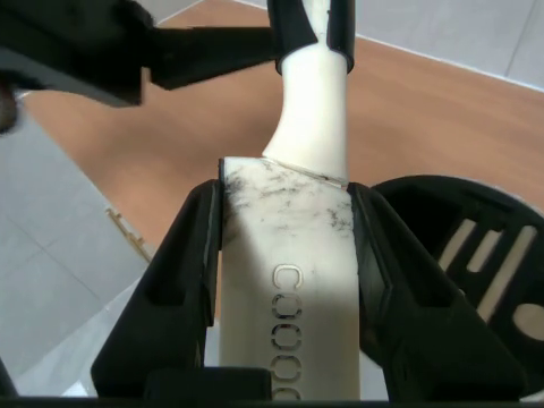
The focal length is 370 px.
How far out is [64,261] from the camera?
1.136m

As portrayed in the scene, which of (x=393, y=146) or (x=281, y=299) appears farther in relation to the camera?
(x=393, y=146)

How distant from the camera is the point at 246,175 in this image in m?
0.122

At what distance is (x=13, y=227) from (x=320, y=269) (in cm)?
112.1

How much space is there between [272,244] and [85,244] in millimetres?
1207

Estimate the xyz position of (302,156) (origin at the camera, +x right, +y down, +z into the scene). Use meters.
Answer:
(0.010, -0.015, 0.121)

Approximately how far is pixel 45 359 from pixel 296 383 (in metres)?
1.520

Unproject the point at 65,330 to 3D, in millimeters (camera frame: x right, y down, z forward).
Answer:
(-723, 442, 1268)

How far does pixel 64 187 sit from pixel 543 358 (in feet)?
3.644

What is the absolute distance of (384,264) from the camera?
0.091 metres

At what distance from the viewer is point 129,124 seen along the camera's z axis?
731 mm

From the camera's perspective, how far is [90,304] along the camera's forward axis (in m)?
1.292

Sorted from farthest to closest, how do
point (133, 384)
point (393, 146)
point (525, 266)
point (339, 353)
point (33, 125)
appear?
1. point (33, 125)
2. point (393, 146)
3. point (525, 266)
4. point (339, 353)
5. point (133, 384)

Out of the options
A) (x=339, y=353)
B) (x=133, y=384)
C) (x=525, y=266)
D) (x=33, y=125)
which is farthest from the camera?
(x=33, y=125)

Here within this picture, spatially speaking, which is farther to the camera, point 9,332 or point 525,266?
point 9,332

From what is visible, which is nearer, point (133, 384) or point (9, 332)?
point (133, 384)

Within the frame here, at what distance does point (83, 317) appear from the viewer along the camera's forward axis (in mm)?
1296

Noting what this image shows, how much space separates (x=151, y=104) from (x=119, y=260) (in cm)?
71.9

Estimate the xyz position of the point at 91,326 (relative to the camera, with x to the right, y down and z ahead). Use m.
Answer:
(-0.674, 0.458, 1.358)

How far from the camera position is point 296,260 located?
4.47 inches

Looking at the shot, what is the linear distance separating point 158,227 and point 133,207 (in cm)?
6.7

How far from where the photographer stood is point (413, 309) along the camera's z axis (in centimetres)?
8.1

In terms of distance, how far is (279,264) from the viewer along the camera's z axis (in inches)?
4.45
